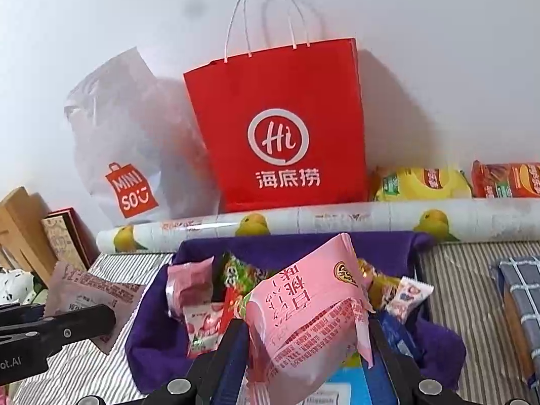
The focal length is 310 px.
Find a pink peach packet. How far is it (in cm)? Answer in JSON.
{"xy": [305, 315], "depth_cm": 11.5}
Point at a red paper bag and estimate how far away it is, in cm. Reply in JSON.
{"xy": [280, 114], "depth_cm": 37.9}
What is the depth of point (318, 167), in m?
0.423
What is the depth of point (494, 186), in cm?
43.9
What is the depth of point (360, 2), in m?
0.351
